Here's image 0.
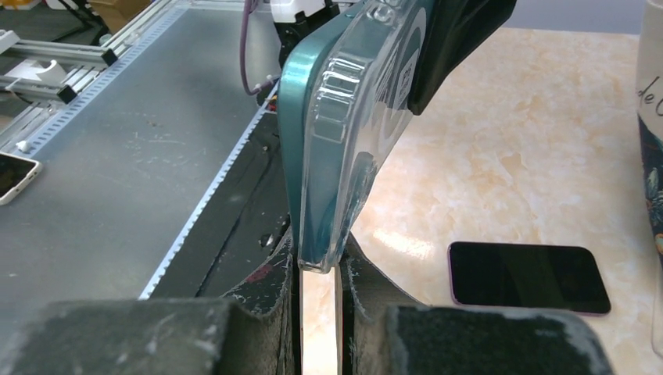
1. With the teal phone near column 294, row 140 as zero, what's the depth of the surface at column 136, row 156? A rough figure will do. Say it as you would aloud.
forty-three centimetres
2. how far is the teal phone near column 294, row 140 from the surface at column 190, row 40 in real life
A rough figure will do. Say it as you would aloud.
seventy-five centimetres
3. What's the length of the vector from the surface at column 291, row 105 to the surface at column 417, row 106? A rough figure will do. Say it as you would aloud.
nine centimetres
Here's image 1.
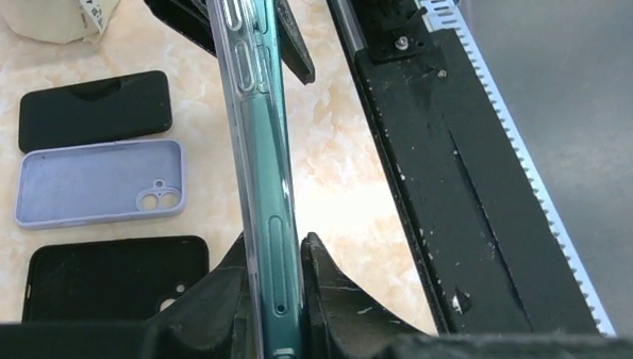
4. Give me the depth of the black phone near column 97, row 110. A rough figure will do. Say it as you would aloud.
forty-four centimetres
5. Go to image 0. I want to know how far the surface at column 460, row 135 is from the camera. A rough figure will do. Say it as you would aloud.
forty-eight centimetres
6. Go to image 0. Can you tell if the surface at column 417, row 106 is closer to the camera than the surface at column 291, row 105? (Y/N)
N
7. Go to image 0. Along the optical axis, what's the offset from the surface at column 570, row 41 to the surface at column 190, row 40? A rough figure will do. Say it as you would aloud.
fifteen centimetres
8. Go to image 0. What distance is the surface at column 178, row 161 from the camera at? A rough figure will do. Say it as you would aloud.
fifty-one centimetres
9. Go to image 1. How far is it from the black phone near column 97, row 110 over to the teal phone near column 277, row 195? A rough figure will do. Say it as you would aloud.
forty-one centimetres
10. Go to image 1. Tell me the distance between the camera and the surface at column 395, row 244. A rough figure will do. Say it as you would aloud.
forty-one centimetres
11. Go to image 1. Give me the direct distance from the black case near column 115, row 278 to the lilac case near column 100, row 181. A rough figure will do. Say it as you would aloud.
nine centimetres
